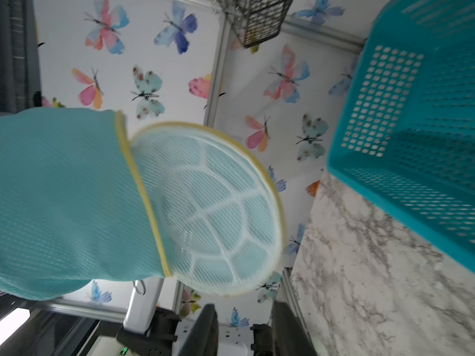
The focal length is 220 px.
**Question:** How far is the rigid teal plastic basket near <440, 148> from where the fingertips are?
**Answer:** 382 mm

